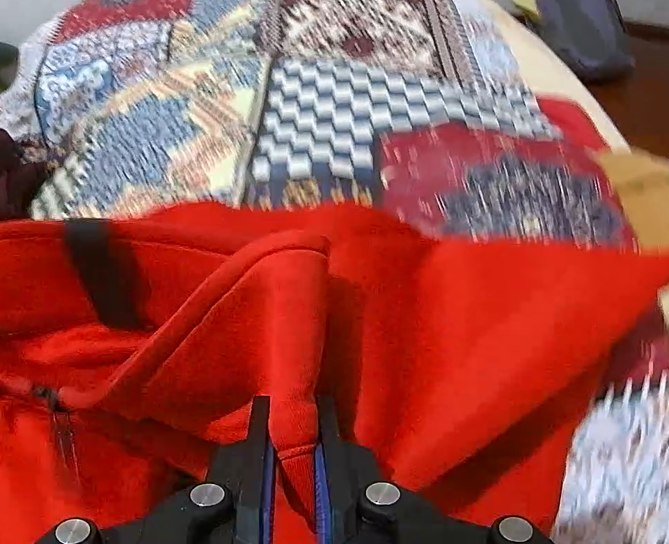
The distance separating the blue-grey bag located at (581, 11) and the spot at pixel (396, 56) is roughly 104.6 centimeters.
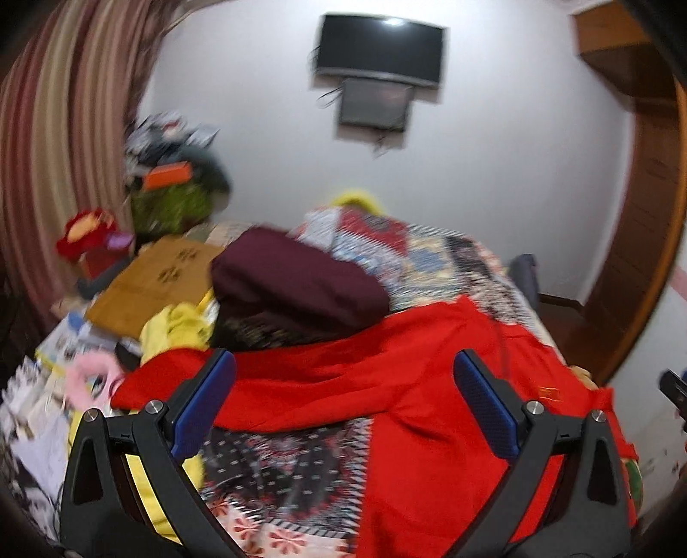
The distance separating the jacket located at (386, 377) and the spot at pixel (258, 340) is roughly 18.9 centimeters.
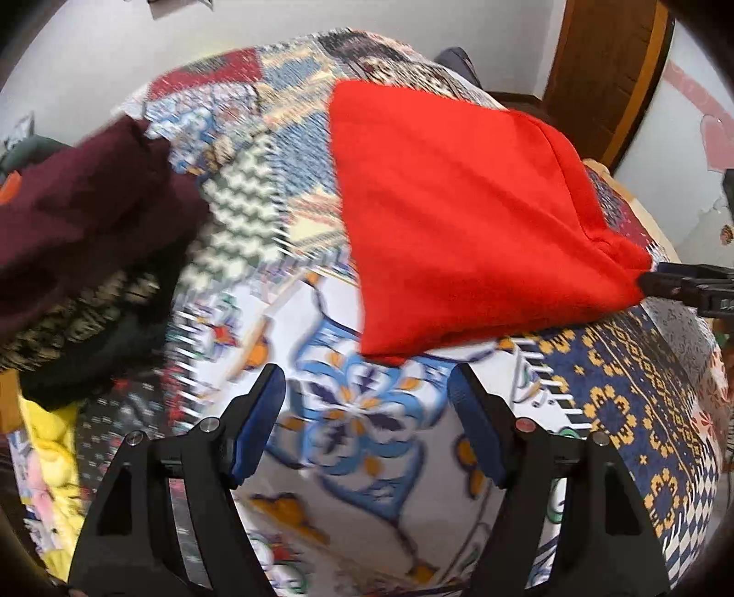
The distance separating the patchwork quilt located at (358, 413) and the spot at pixel (307, 344) is roughly 5.1 centimeters.
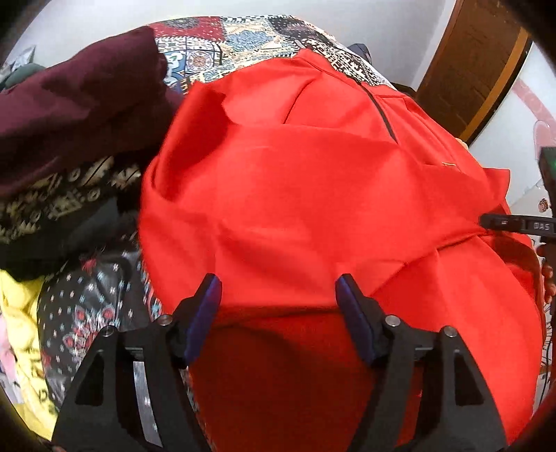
The distance separating the spot at pixel (370, 269) and the spot at pixel (279, 226) is roughly 6.8 centimeters.
